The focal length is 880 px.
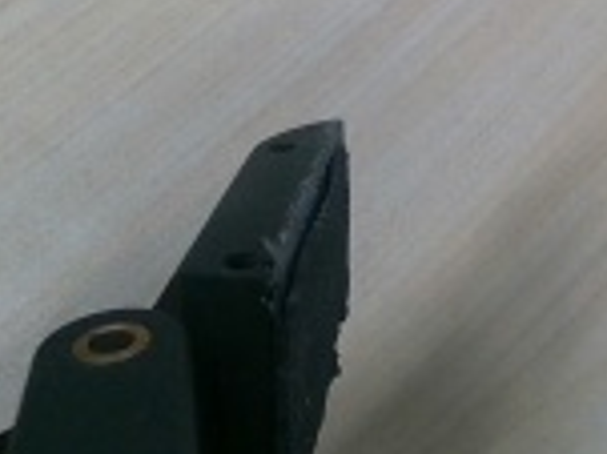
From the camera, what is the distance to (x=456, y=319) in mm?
141

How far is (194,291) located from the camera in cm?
7.6

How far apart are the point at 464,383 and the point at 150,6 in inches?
3.38

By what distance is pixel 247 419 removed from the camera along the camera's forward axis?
0.078 meters

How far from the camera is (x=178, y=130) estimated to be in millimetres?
153

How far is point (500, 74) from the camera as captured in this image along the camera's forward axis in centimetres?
15.5

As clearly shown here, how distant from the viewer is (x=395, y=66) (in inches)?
6.14

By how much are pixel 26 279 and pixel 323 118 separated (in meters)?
0.053

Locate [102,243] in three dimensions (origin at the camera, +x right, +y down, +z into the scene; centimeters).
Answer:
(-3.1, 0.2, 14.7)

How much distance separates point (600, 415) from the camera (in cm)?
13.6

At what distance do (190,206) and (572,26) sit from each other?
7.7cm

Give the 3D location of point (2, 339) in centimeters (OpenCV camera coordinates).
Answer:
(-4.4, 1.6, 14.3)

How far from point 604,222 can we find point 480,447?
43 millimetres

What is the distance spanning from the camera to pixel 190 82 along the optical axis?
156 mm

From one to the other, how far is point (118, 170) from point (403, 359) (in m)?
0.056

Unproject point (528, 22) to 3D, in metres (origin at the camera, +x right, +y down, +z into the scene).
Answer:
(0.042, -0.039, 0.158)

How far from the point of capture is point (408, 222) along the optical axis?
0.147 meters

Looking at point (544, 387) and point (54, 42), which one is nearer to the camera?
point (544, 387)

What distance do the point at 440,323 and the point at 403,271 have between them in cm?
1.0
